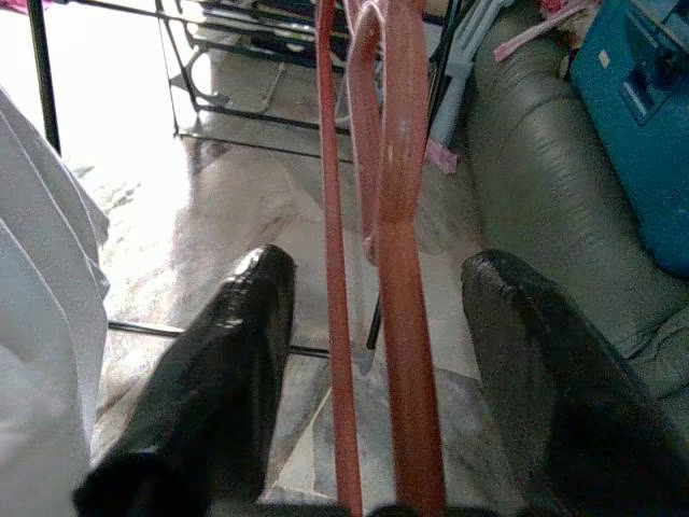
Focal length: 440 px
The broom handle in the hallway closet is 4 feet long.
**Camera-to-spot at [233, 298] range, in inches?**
2.9 in

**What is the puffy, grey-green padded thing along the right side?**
A leather-look sofa

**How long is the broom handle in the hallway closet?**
The broom handle in the hallway closet is 4 feet long.

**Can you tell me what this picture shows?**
Two dark gripper fingers reach toward reddish plastic strips hanging in front of a black wire rack, with a shiny tiled floor below, a grey-green sofa and a blue case on the right, and white fabric on the left.

